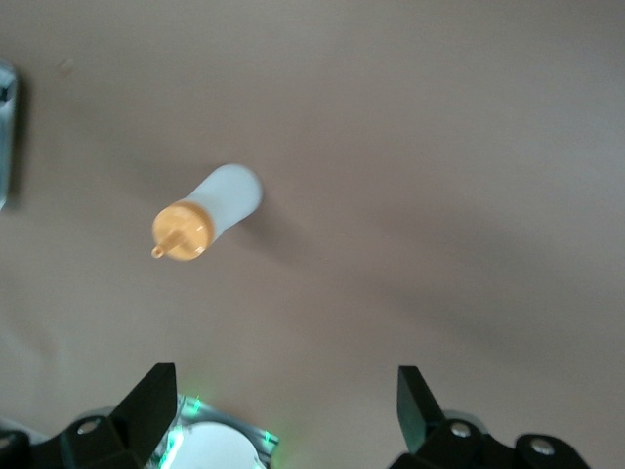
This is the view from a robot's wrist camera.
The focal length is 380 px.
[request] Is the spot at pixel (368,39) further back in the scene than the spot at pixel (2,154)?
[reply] Nope.
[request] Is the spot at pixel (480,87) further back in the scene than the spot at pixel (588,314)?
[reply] Nope.
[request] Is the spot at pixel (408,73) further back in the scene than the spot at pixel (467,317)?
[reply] Nope.
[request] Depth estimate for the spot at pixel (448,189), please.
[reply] 18.0 inches.
